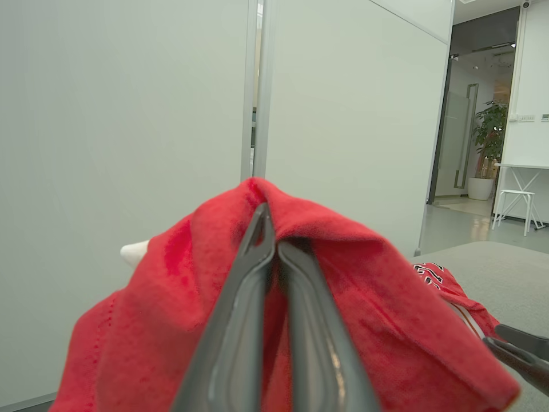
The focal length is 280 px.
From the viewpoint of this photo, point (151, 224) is 697 millimetres away.
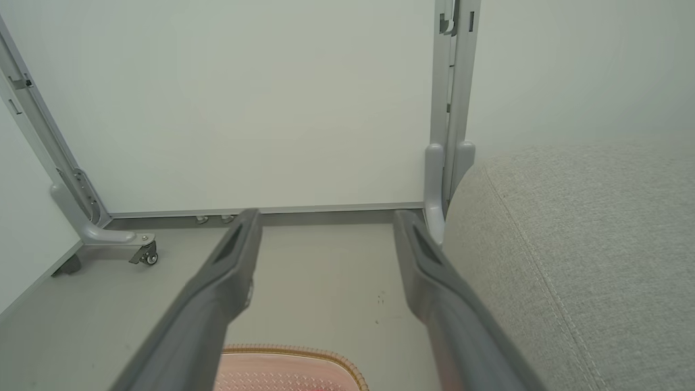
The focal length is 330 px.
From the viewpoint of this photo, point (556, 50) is 660 millimetres away.
